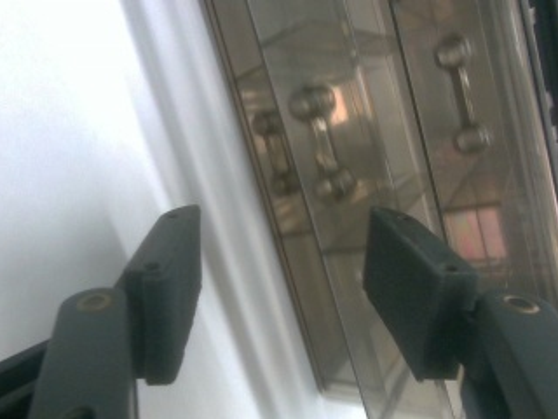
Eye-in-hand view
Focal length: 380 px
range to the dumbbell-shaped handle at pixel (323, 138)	5.8 inches
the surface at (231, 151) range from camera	6.4 inches
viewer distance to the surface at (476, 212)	5.0 inches
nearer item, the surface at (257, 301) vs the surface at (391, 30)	the surface at (391, 30)
